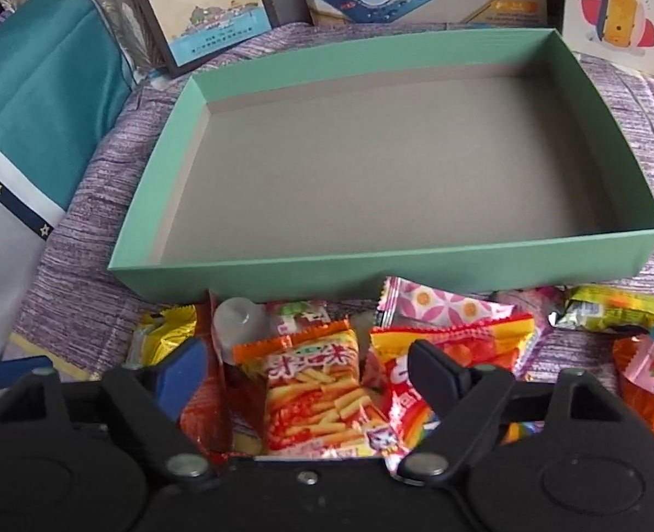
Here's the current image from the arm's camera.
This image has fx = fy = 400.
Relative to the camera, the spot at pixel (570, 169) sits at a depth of 283 millimeters.
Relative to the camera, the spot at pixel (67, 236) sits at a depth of 377 millimeters.
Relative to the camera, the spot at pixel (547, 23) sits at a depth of 390 millimeters.
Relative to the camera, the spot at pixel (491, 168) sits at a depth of 301 millimeters.
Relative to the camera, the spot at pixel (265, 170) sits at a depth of 355 millimeters.
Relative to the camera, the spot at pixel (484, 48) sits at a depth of 331 millimeters.
